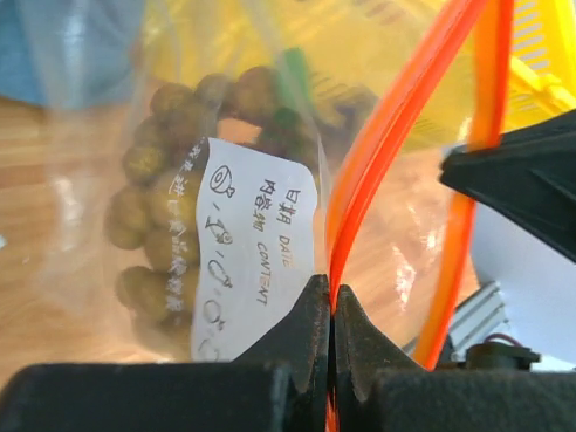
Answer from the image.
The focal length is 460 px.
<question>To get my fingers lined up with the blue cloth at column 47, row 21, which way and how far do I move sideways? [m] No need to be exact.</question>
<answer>0.19 m to the left</answer>
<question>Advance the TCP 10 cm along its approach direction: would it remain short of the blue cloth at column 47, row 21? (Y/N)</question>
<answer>Y</answer>
